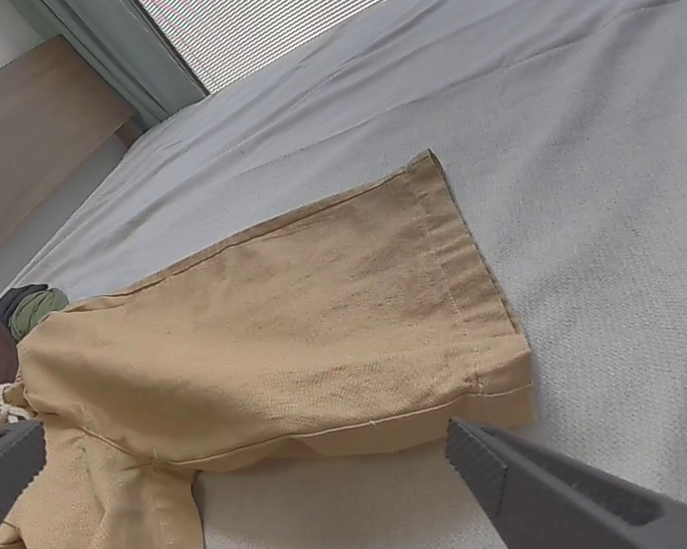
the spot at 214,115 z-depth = 926 mm
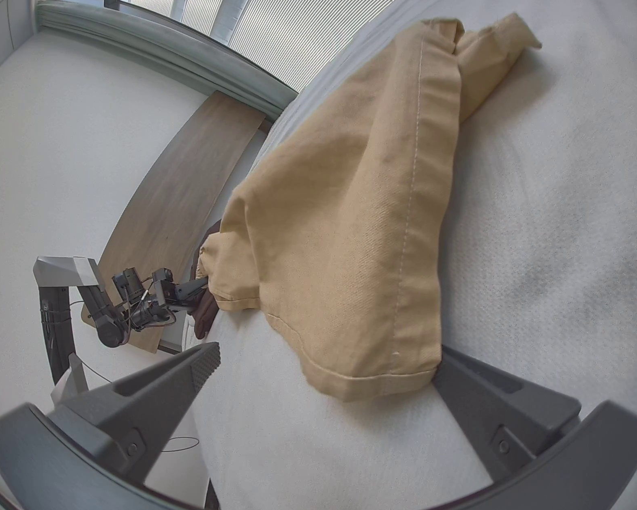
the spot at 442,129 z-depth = 75 mm
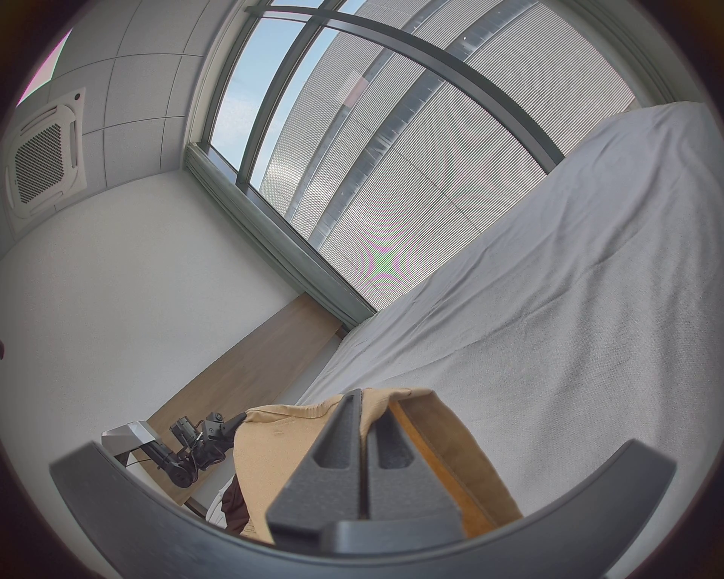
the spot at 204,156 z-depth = 1310 mm
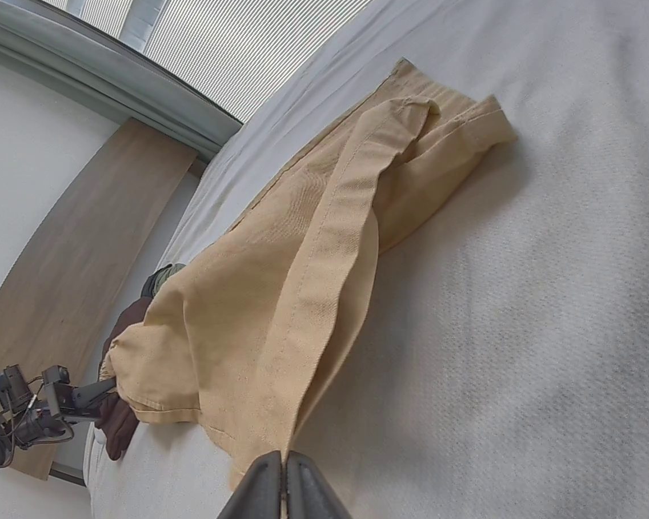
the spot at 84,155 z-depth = 1043 mm
